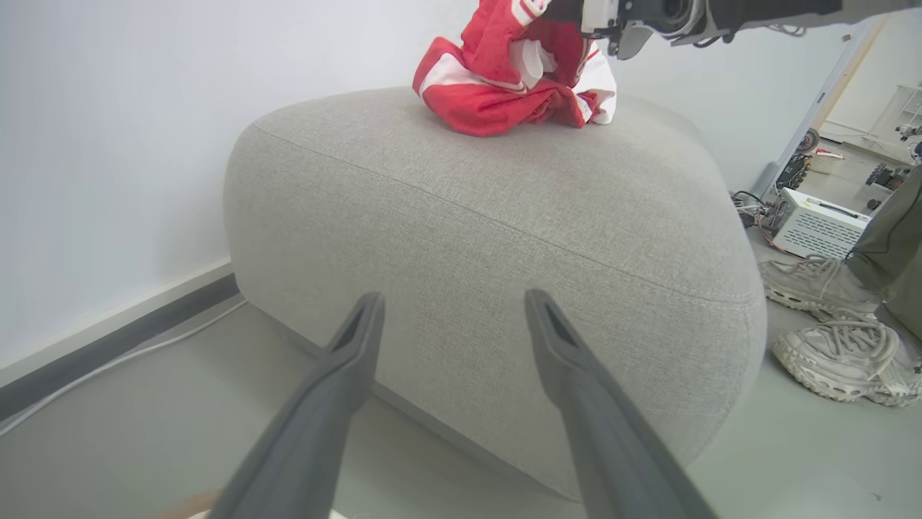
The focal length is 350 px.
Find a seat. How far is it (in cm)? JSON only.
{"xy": [469, 237], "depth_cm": 27.7}
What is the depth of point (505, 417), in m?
0.312
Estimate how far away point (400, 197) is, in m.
0.297
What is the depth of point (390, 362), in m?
0.356
